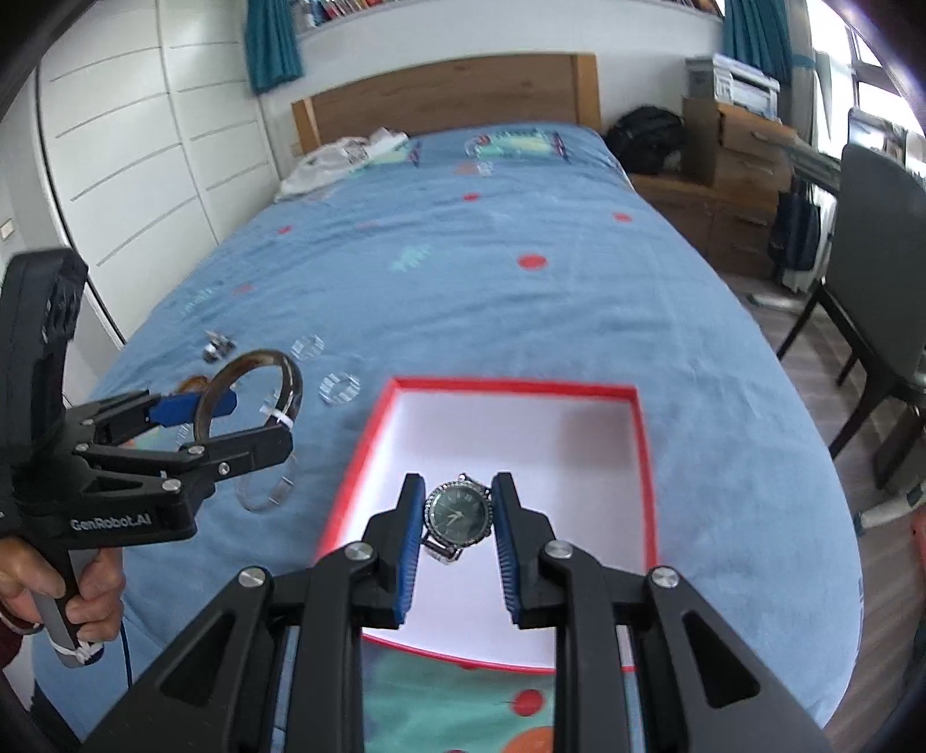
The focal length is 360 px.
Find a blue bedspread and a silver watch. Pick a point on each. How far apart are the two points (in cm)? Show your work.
Blue bedspread: pixel (493, 252), depth ≈ 53.3 cm
Silver watch: pixel (458, 508), depth ≈ 11.1 cm
Offset in the image plane ≈ 26.2 cm
Depth offset = 53.3 - 11.1 = 42.2 cm
Straight-line distance = √(offset in the image plane² + depth offset²) = √(26.2² + 42.2²) = 49.7 cm
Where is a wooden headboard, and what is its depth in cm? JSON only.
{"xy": [467, 92], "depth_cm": 123.2}
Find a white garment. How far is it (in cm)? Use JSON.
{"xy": [335, 160], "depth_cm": 120.8}
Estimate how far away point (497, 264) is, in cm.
49.8
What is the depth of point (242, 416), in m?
0.35
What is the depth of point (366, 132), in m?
1.42
